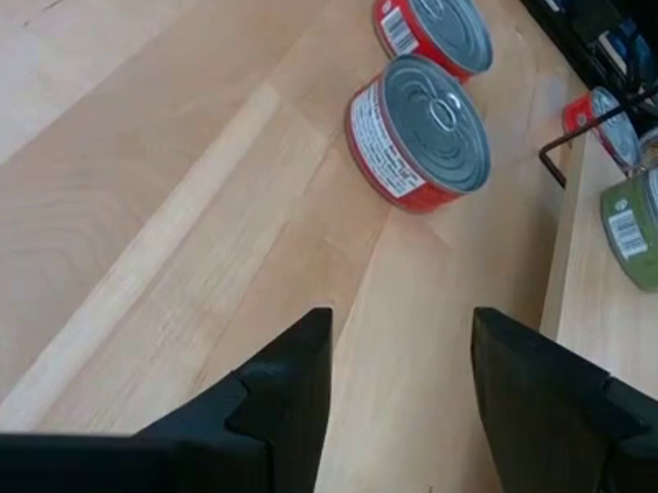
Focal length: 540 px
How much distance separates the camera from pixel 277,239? 23.9 centimeters
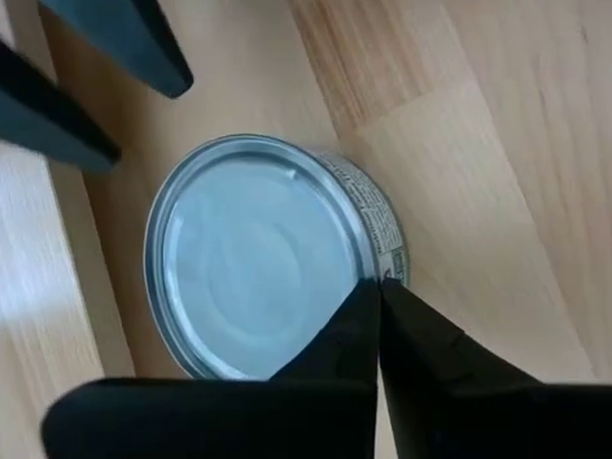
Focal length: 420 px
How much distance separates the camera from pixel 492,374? 5.9 centimeters
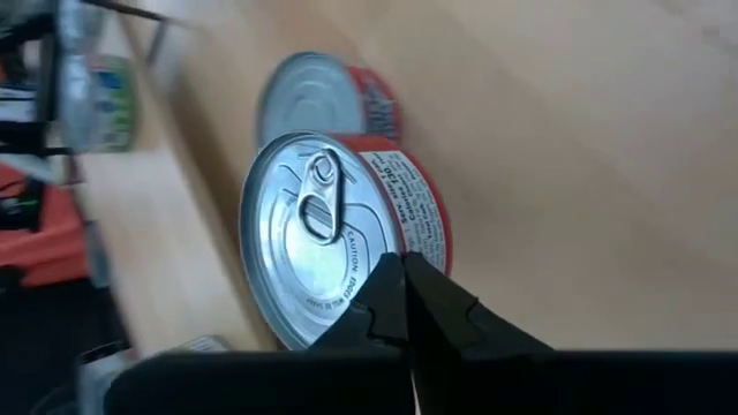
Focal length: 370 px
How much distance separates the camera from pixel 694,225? 13.7 centimeters
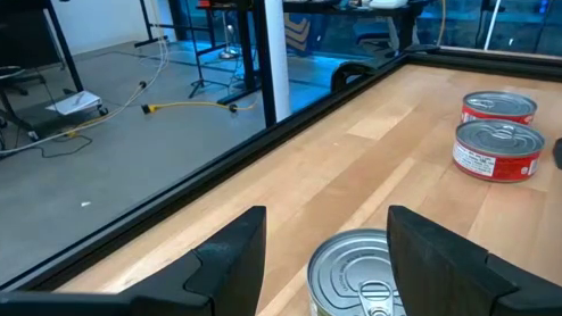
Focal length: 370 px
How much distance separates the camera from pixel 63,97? 353.4 centimeters
